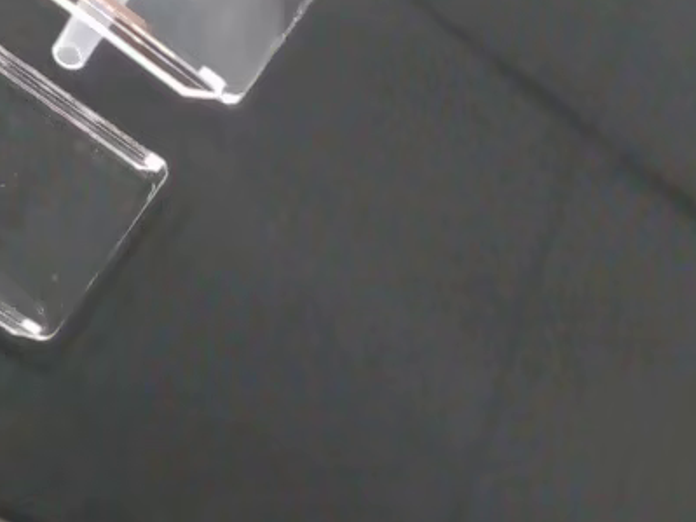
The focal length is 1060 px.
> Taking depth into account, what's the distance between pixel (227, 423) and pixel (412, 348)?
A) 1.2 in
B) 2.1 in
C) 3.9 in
C
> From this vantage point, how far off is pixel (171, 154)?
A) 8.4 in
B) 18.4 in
B
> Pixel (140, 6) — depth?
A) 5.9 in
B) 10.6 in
B
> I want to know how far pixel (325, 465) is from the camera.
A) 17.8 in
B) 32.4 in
A
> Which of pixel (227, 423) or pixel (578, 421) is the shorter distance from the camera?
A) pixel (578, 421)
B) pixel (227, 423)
B
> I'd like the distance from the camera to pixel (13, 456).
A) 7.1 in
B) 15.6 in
B
